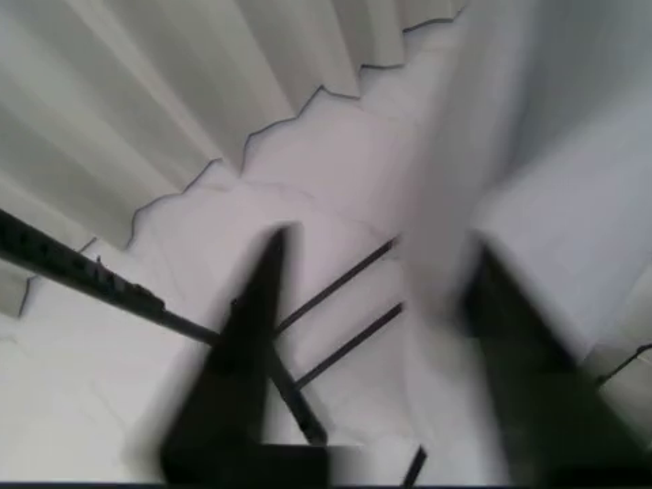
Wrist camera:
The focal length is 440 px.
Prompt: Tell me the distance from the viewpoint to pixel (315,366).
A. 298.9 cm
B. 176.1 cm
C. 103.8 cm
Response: C. 103.8 cm

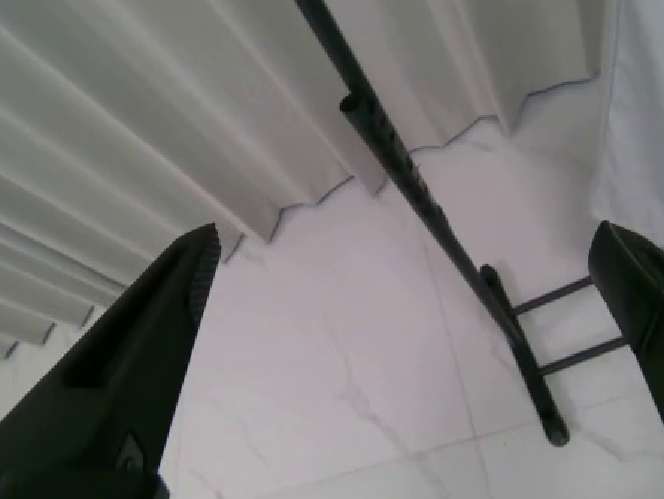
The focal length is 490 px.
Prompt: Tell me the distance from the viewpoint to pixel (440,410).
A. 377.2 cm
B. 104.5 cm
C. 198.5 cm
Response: B. 104.5 cm

